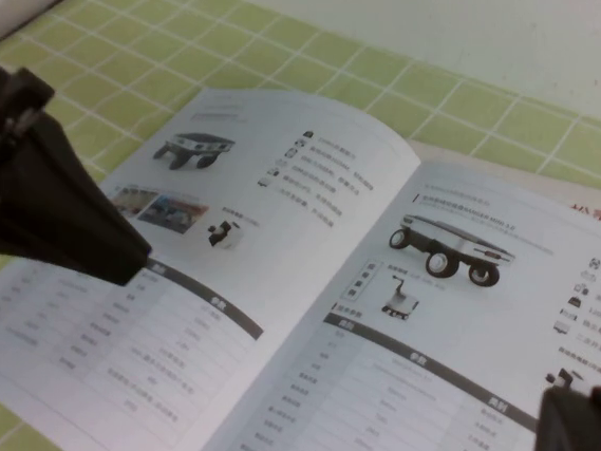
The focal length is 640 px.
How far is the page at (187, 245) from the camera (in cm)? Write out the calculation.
True span ≈ 30.2 cm
Edge pixels: (44, 433), (304, 95)
Span in the image = √((304 - 44)² + (433 - 95)²) = 426 px
Distance from the camera = focal length · true span / span in the image = 640 · 30.2 / 426 = 45.4 cm
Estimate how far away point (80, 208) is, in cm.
28.1
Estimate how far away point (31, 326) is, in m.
0.401
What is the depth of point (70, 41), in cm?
62.6
